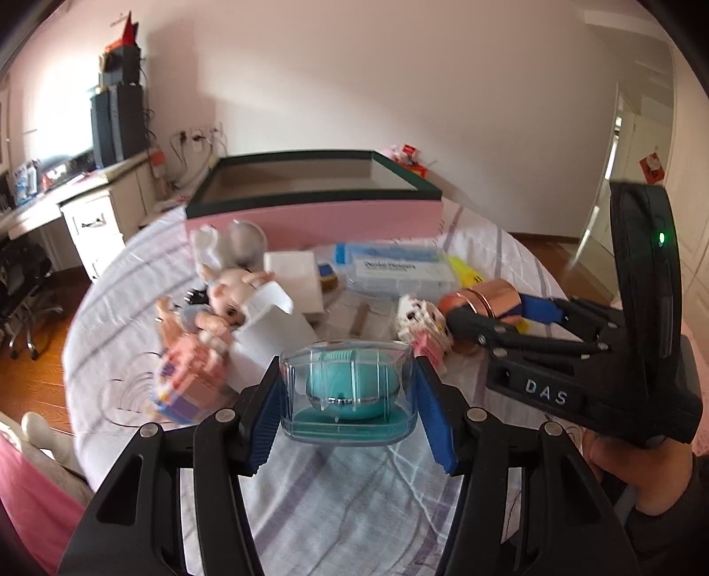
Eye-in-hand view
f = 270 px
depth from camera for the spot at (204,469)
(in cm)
5
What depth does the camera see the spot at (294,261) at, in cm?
20
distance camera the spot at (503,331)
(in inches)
5
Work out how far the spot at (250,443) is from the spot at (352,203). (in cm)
25
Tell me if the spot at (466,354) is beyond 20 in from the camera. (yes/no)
No.
